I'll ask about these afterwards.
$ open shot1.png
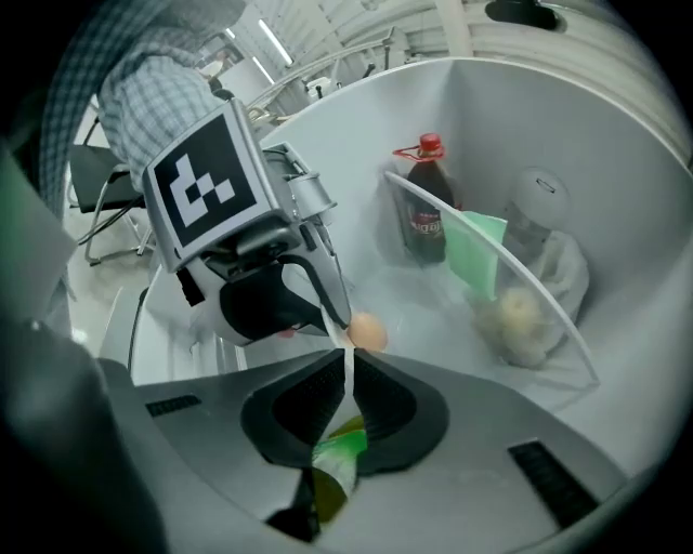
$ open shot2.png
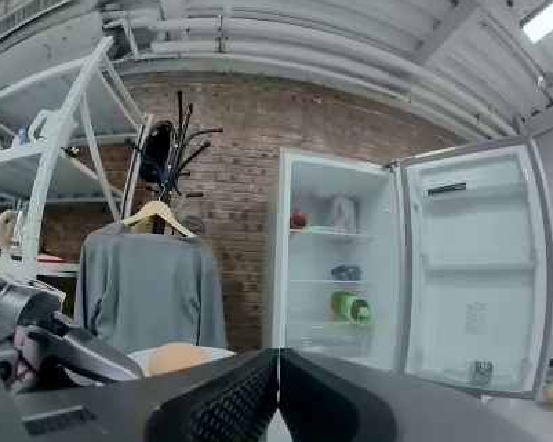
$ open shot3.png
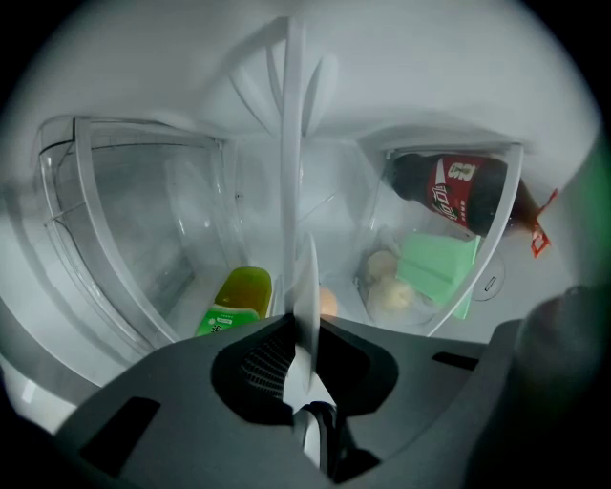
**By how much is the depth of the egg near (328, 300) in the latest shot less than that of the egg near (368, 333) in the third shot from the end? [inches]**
1.5 inches

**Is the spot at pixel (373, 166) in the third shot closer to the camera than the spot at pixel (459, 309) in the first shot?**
yes

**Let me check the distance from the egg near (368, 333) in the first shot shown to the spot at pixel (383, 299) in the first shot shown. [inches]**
roughly 11.9 inches

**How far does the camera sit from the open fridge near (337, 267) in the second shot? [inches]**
roughly 40.9 inches

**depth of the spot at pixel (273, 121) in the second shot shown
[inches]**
roughly 57.2 inches

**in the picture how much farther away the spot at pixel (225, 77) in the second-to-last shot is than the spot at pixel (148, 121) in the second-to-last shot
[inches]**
roughly 11.6 inches

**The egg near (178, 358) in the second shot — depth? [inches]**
roughly 5.9 inches

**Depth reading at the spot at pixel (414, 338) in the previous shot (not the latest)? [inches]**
roughly 21.8 inches

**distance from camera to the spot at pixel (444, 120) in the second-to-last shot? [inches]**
roughly 64.7 inches

